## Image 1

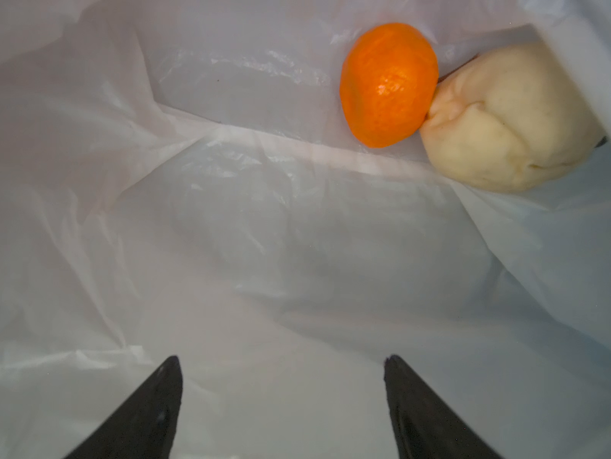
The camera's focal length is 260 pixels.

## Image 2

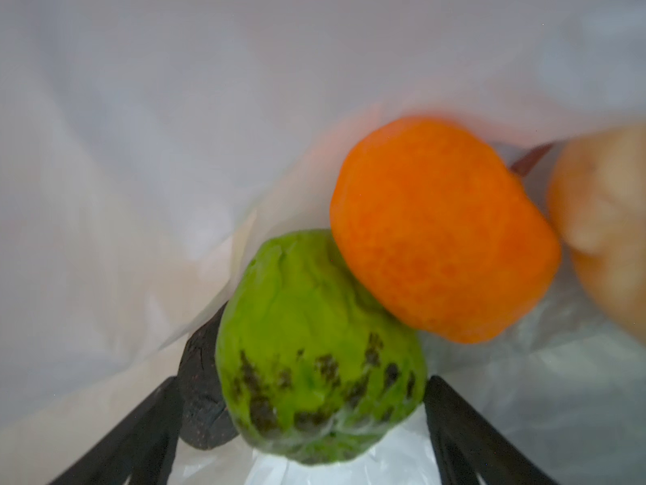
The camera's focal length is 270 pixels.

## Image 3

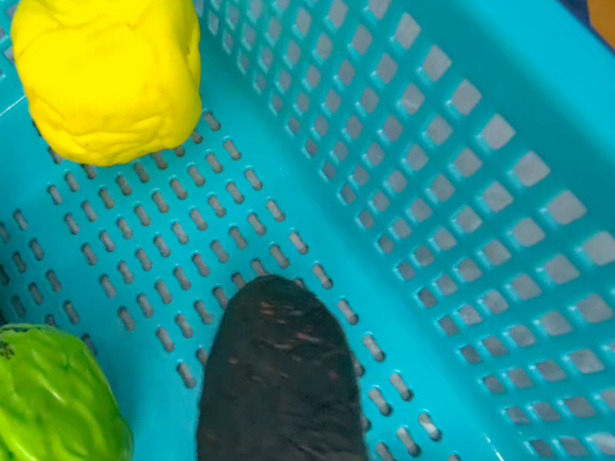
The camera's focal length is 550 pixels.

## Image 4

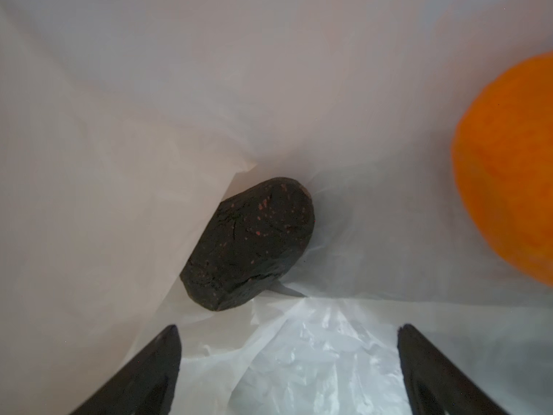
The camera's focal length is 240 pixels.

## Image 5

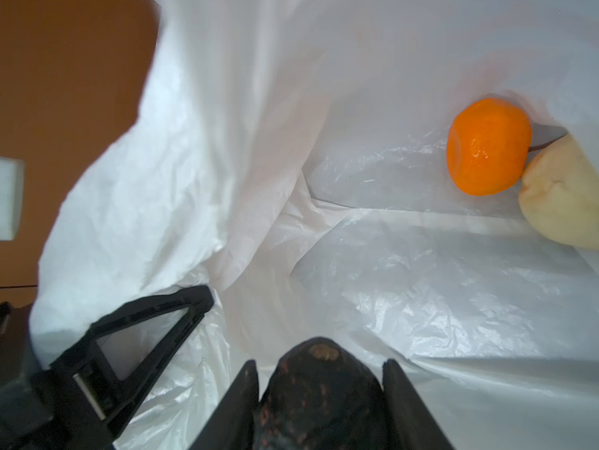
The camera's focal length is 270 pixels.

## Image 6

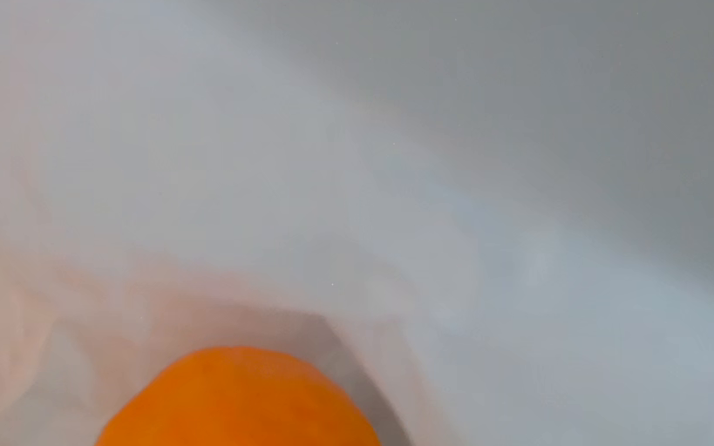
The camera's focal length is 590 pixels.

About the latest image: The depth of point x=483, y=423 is 11.7 cm.
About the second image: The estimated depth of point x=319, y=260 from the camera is 7.9 cm.
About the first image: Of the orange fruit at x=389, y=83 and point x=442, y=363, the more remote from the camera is point x=442, y=363.
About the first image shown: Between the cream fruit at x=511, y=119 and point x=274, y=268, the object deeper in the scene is point x=274, y=268.
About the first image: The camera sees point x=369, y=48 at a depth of 14.9 cm.
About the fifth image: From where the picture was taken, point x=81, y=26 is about 53.8 cm away.
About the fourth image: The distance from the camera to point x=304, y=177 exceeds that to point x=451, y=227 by 4.6 cm.
